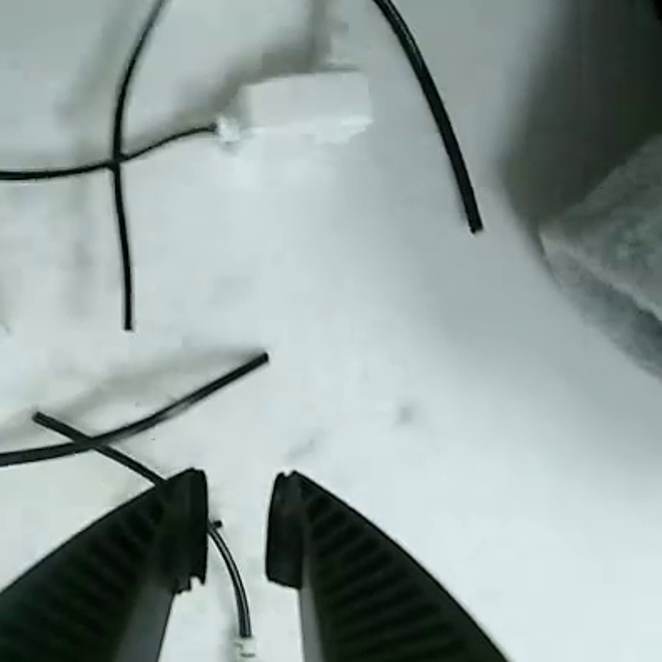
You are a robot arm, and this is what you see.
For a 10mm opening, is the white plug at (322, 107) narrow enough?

no

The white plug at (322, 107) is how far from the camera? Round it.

28cm

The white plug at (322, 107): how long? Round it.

6cm

